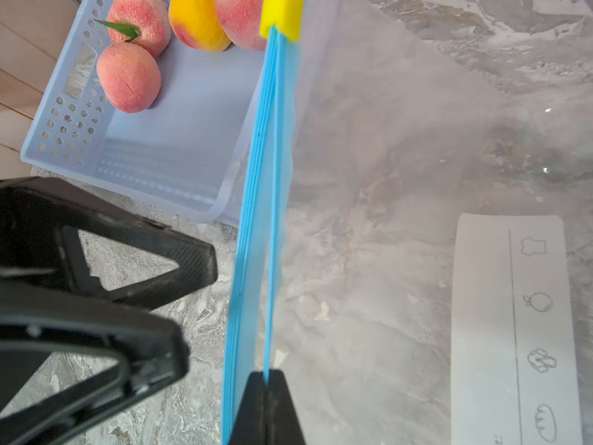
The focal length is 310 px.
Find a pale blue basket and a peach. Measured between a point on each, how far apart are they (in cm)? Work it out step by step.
Pale blue basket: pixel (166, 155), depth ≈ 36.8 cm
Peach: pixel (129, 75), depth ≈ 35.2 cm
Offset across the image ≈ 9.0 cm
Depth offset = 36.8 − 35.2 = 1.6 cm
Distance = √(offset across the image² + depth offset²) = √(9.0² + 1.6²) = 9.1 cm
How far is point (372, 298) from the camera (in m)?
0.210
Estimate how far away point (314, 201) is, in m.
0.251
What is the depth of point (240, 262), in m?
0.101
